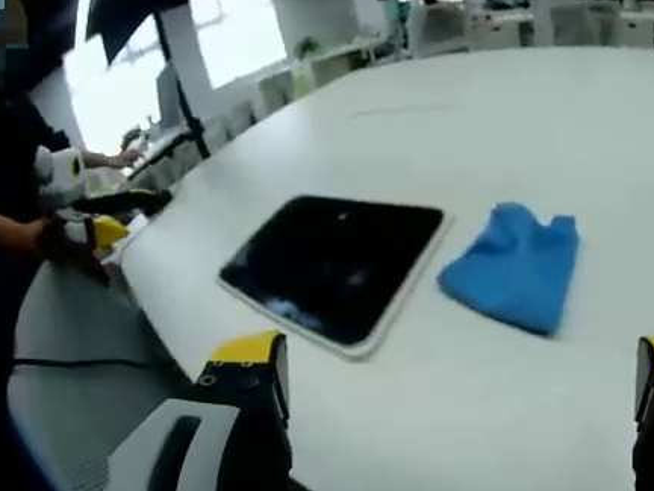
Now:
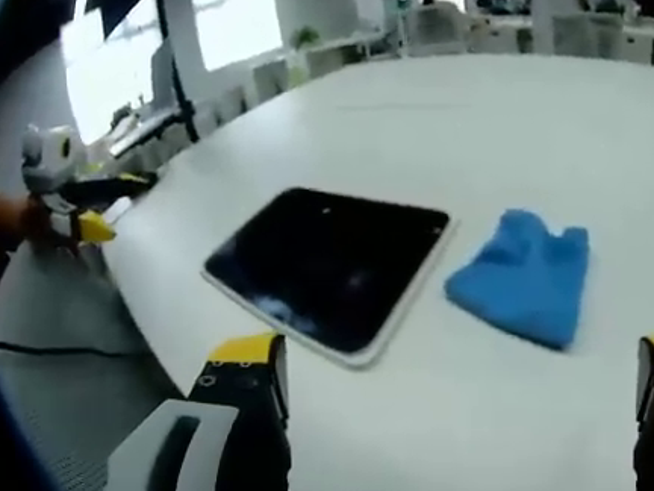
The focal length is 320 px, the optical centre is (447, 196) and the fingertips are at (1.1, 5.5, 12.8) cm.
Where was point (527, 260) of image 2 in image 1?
[517, 249]
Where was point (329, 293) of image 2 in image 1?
[332, 291]
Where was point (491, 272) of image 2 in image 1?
[482, 263]
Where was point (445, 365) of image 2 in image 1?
[438, 354]
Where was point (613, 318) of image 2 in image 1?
[603, 303]
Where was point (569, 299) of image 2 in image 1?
[557, 286]
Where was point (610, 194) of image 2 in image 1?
[603, 181]
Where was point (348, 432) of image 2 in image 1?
[348, 420]
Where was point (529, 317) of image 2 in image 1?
[517, 305]
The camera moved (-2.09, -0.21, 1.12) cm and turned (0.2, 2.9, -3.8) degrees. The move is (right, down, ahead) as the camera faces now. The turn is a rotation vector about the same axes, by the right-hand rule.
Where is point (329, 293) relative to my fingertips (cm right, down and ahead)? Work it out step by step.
Same point in image 1: (332, 291)
Lens distortion: small
Without the rotation = (332, 291) rotated by (-0.2, -2.9, 3.8) degrees = (307, 286)
Disparity in x = 307 - 329 = -22 px
Pixels from centre = 307 - 447 = -140 px
Depth = (focal length * move right - pixels from centre * move ahead) / disparity = (320 * (-2.09) - (-140) * 1.12) / (-22) = (-668.8 - (-156.8)) / (-22) = -512 / (-22) = 23.3 cm
Right of the camera ≈ -9.4 cm
Down from the camera ≈ 7.7 cm
From the fingertips = (right, down, depth) - fingertips = (-9.4, 7.7, 23.3) - (1.1, 5.5, 12.8) = (-10.5, 2.2, 10.5) cm
Between the fingers? no
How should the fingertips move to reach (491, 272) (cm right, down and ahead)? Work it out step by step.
Same point in image 1: (482, 263)
Lens distortion: small
Without the rotation = (482, 263) rotated by (-0.2, -2.9, 3.8) degrees = (461, 266)
Disparity in x = 461 - 491 = -30 px
Pixels from centre = 461 - 447 = 14 px
Depth = (focal length * move right - pixels from centre * move ahead) / disparity = (320 * (-2.09) - 14 * 1.12) / (-30) = (-668.8 - 15.68) / (-30) = -684.48 / (-30) = 22.8 cm
Right of the camera = (x - centre x) * depth / focal length = (491 - 447) * 22.8 / 320 = 3.1 cm
Down from the camera = (y - centre y) * depth / focal length = (272 - 196) * 22.8 / 320 = 5.4 cm
From the fingertips = (right, down, depth) - fingertips = (3.1, 5.4, 22.8) - (1.1, 5.5, 12.8) = (2.0, -0.1, 10.0) cm
Between the fingers? no
